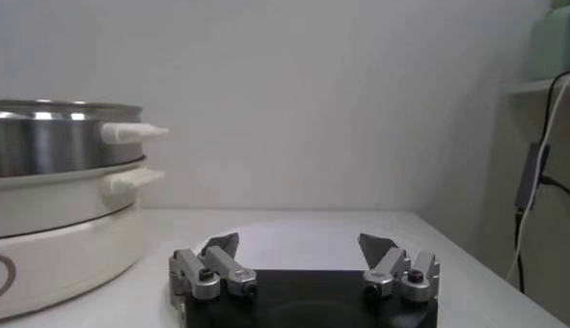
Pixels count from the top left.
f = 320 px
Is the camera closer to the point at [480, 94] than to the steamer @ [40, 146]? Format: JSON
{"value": false}
